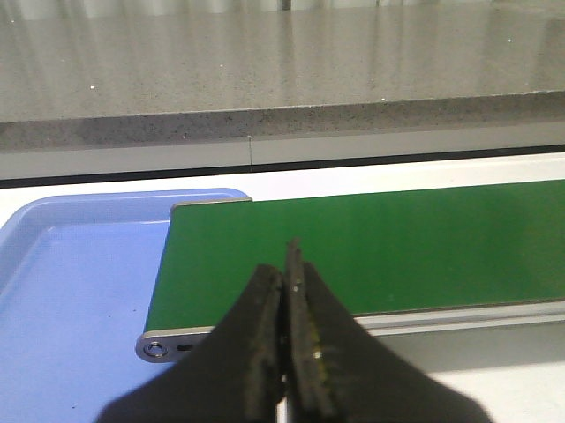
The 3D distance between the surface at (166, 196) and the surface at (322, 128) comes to 21.9cm.
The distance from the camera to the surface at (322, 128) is 56.9cm.
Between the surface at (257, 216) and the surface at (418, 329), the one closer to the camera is the surface at (418, 329).
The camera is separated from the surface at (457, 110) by 57.0cm.
